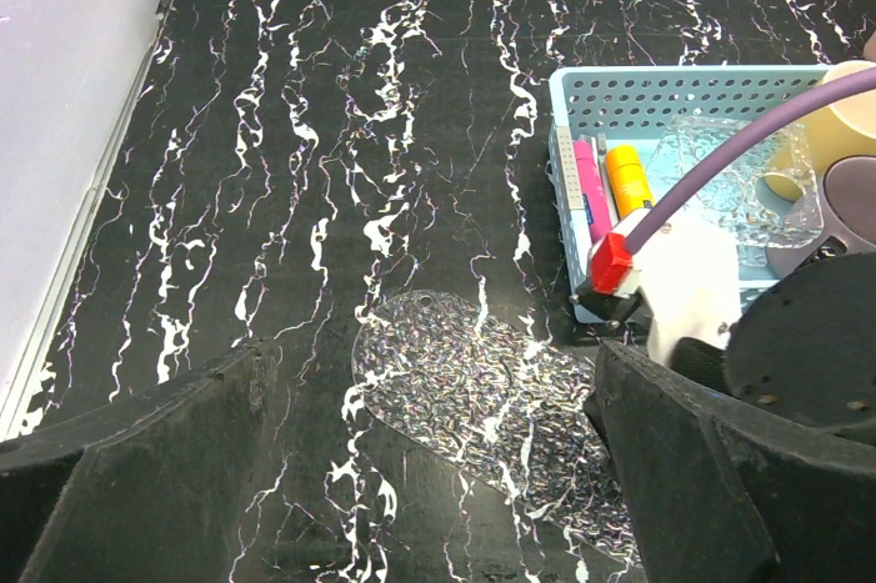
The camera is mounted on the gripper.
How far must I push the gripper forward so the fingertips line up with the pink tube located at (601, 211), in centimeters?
It's 26 cm.
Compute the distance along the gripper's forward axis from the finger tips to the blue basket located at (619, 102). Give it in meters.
It's 0.35 m.
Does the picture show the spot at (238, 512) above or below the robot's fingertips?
The spot at (238, 512) appears below the robot's fingertips in the picture.
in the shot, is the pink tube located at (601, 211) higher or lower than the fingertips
The pink tube located at (601, 211) is higher in the shot.
